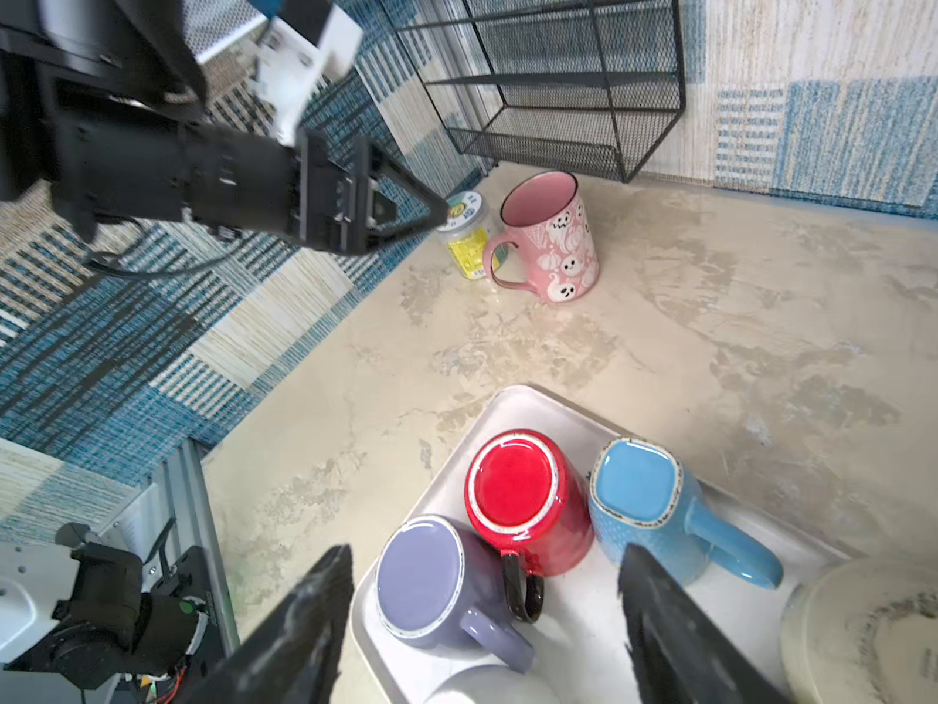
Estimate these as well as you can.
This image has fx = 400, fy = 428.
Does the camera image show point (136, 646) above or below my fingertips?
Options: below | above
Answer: below
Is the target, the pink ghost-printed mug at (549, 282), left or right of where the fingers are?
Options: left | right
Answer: right
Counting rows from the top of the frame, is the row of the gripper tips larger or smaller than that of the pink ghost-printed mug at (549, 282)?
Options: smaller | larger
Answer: larger
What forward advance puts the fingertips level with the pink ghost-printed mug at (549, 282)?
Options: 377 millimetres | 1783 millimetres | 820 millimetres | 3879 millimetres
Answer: 377 millimetres
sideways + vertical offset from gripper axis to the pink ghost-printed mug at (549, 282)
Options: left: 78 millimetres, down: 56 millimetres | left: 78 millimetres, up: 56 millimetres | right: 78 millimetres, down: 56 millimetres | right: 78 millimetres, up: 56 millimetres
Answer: right: 78 millimetres, down: 56 millimetres
